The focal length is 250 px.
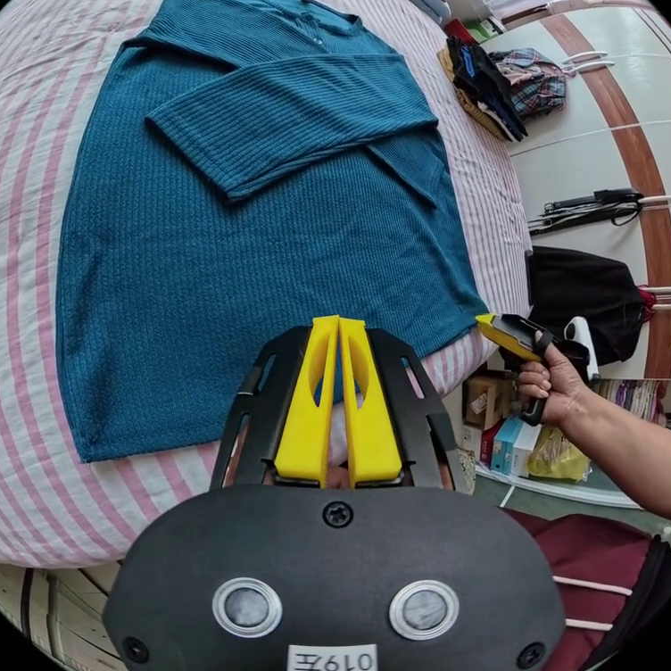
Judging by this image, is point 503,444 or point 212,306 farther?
point 503,444

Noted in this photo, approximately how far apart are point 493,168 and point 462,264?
526 millimetres

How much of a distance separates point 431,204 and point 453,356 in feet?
0.853

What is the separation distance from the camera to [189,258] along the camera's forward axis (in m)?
0.187

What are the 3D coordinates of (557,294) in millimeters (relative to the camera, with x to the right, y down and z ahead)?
(1313, -221, 1127)

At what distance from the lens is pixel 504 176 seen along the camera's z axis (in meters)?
0.674

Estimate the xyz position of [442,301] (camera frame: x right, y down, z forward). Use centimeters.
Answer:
(17.8, -5.6, 39.6)

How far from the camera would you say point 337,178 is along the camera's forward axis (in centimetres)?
26.6

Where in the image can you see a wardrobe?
[654,179]

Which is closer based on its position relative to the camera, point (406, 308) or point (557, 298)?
point (406, 308)

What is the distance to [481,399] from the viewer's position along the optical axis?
1.745 m

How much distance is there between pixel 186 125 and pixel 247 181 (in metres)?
0.090

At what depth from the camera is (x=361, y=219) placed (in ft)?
0.954

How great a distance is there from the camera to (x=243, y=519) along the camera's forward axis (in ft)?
0.151

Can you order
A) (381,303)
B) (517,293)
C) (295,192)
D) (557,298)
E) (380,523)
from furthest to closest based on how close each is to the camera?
(557,298) > (517,293) > (381,303) > (295,192) > (380,523)

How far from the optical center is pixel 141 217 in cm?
15.8

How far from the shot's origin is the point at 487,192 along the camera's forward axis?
0.556 metres

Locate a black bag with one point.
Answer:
(584,298)

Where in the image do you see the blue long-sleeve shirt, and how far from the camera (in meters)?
(253,242), 0.222 meters

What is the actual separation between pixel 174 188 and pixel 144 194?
0.028 metres
